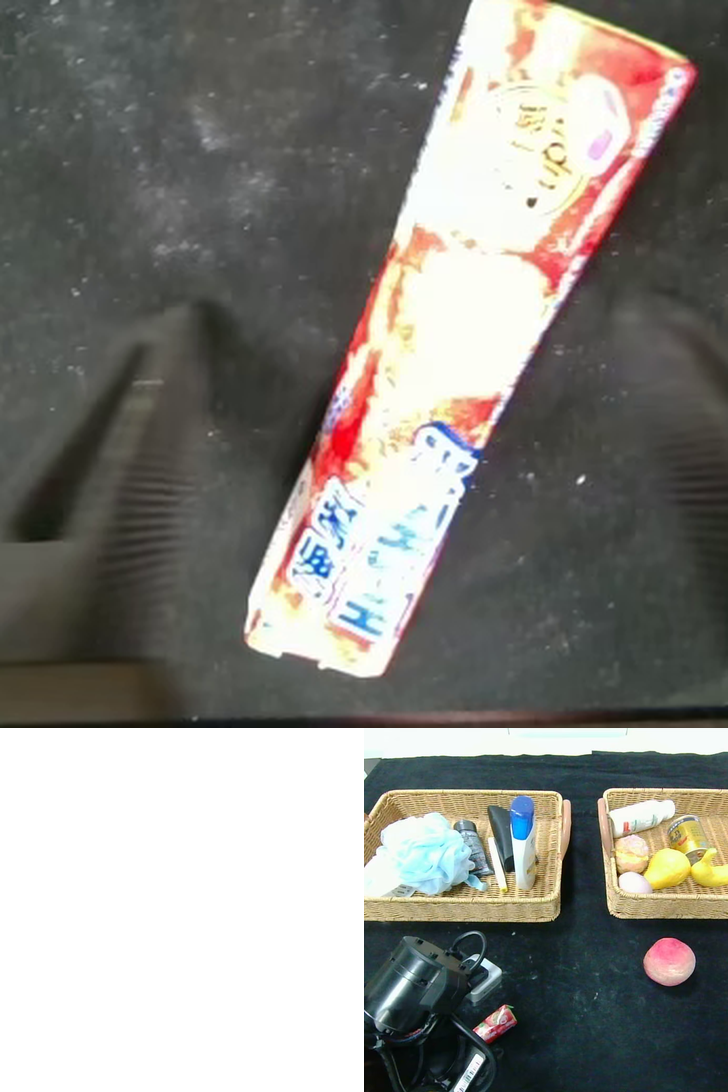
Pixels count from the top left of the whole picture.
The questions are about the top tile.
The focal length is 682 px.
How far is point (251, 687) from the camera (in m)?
0.16
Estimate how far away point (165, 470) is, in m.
0.10
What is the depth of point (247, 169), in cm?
11.2
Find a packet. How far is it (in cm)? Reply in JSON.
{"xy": [462, 350], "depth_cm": 10.3}
